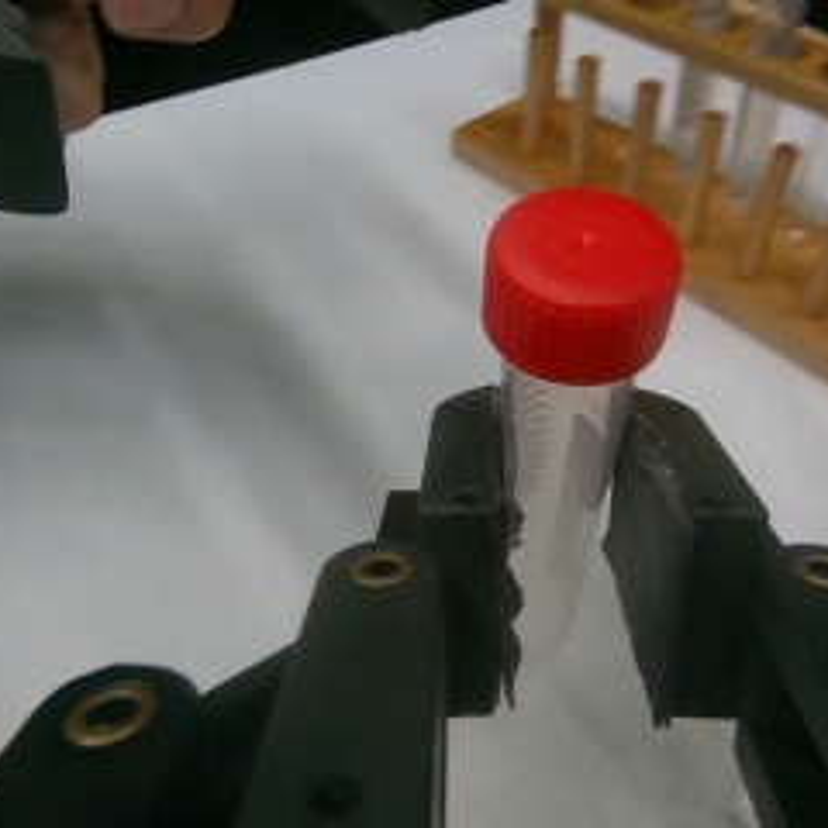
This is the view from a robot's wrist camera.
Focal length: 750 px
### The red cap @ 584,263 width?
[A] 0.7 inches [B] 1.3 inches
A

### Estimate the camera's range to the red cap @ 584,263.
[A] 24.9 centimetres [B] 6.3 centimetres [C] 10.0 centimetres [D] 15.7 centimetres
B

